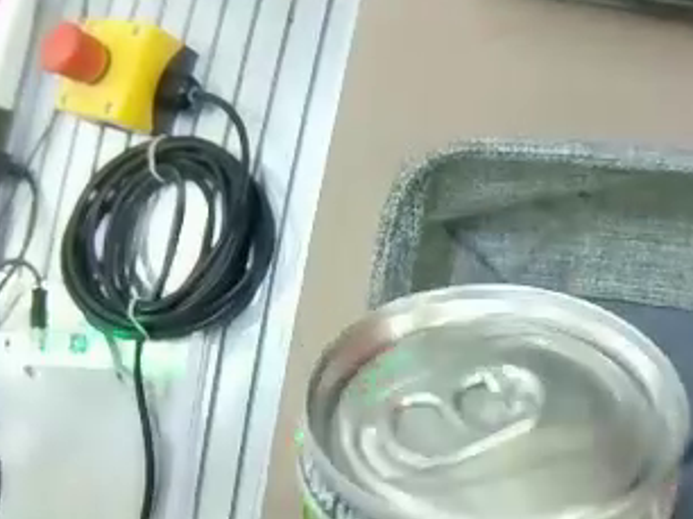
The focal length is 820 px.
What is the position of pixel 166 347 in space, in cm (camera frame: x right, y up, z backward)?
(-13.0, -6.1, -57.2)

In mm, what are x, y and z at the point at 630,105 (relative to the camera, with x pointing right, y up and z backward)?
(123, 69, -337)

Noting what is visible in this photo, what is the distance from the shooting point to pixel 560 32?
0.356 metres

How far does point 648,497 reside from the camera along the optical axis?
10.2 centimetres

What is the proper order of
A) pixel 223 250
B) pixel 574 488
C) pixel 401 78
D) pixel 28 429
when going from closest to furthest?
1. pixel 574 488
2. pixel 401 78
3. pixel 28 429
4. pixel 223 250

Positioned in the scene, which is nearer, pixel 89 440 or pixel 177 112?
pixel 89 440

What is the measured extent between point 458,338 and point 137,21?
51.6 centimetres

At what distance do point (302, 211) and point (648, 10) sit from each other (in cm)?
28.2

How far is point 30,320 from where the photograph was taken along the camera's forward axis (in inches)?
22.92

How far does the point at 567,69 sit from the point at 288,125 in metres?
0.256

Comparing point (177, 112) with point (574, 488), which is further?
point (177, 112)

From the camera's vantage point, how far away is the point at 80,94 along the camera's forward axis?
56.6cm

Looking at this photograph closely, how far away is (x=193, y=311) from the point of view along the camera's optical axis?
537mm

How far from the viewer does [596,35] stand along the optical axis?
348mm

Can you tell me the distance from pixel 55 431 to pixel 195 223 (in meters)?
0.173

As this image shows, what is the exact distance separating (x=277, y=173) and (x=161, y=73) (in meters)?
0.118

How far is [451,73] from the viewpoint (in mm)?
374

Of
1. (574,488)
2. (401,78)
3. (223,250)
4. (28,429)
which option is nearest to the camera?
(574,488)

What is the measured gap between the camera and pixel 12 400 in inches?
18.28

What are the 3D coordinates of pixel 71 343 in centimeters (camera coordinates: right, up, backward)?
(-19.8, -5.7, -56.0)

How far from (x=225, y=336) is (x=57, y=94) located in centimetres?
22.2

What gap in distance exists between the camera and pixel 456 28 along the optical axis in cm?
37.7

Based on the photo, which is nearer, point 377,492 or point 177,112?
point 377,492
